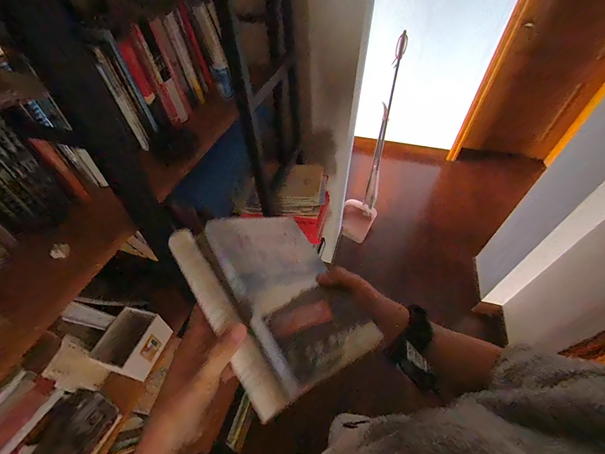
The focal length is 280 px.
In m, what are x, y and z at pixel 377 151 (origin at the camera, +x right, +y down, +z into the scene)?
(0.453, -0.456, 1.703)

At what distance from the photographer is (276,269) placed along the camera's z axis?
31.8 centimetres

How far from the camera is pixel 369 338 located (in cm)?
29.4

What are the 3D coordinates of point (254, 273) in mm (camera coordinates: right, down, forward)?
(-52, 50, 300)

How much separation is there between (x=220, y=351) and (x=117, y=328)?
51.1 centimetres

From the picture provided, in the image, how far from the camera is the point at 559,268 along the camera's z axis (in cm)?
127.9

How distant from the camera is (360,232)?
1.933 meters

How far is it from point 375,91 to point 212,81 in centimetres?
129.3

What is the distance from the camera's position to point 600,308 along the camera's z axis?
1.255 m

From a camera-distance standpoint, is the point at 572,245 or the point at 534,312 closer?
the point at 572,245

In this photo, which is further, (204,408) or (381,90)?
(381,90)

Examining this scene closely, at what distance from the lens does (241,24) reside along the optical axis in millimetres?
798

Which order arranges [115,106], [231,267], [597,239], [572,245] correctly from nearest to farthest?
[231,267] < [115,106] < [597,239] < [572,245]

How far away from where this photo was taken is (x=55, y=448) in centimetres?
56.8

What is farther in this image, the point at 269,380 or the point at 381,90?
the point at 381,90

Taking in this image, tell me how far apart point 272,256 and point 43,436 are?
25.94 inches

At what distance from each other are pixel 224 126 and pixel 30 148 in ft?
1.558

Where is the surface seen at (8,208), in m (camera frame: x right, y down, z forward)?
(-0.466, -0.029, 0.445)

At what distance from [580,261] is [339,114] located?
1.190 m

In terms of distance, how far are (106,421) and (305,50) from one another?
111.9cm

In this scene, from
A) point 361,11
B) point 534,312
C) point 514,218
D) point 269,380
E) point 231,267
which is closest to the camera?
point 269,380

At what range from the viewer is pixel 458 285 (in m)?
1.795

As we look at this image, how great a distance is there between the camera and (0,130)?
1.288ft
